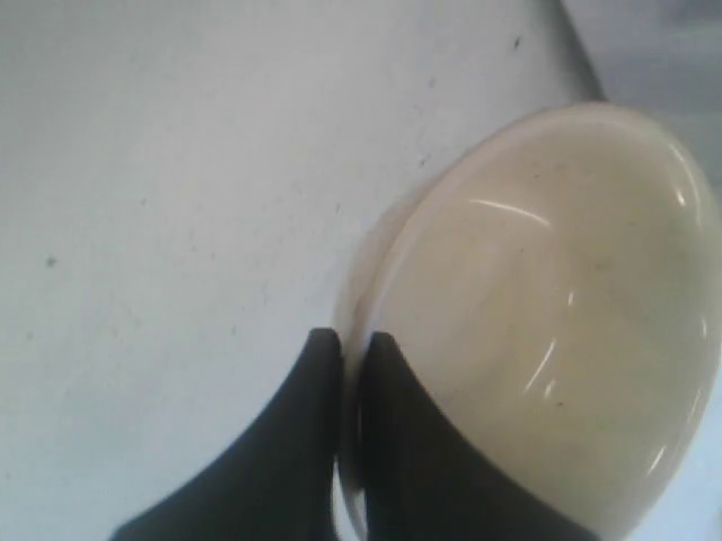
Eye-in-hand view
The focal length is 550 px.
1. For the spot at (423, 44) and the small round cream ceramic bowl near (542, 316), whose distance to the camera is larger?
spot at (423, 44)
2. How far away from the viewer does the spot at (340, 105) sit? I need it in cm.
19.3
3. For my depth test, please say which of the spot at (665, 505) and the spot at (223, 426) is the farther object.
spot at (665, 505)
